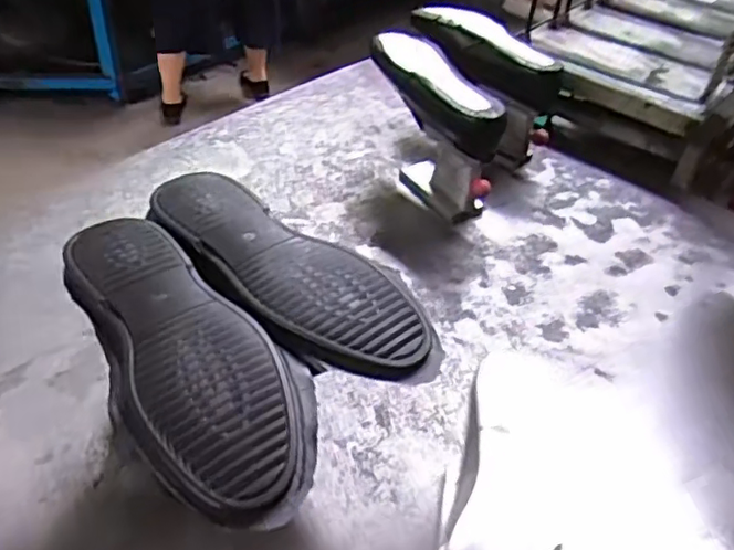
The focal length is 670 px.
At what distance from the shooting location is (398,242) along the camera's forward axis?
92.4cm

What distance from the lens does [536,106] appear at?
1034 millimetres

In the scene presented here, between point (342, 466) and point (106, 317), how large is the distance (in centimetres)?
27.2

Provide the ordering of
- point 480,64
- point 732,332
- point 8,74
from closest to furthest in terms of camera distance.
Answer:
point 732,332
point 480,64
point 8,74

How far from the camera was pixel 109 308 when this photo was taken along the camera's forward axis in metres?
0.523

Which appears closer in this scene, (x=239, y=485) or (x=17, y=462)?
(x=239, y=485)

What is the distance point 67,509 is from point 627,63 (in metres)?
1.095

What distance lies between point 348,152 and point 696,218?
1.834ft

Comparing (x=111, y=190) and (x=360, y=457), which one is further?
(x=111, y=190)

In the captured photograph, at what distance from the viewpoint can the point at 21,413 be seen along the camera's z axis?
664 mm

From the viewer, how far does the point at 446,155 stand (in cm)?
93.5

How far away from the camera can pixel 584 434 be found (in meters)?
0.716

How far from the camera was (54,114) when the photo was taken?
2524 mm

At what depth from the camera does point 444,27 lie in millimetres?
1044

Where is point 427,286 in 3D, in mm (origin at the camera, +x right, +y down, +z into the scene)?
(77, 15, 859)

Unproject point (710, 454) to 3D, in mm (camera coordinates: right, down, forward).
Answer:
(356, 187, 696)

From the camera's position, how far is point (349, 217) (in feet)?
3.140

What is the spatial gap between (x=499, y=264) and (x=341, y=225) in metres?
0.224

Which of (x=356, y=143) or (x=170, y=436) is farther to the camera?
(x=356, y=143)

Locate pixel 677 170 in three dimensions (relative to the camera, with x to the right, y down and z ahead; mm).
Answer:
(497, -167, 1074)

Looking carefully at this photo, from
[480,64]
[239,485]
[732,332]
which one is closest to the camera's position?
[239,485]

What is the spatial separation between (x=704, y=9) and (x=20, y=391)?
1498mm

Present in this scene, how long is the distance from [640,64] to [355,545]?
0.962 m
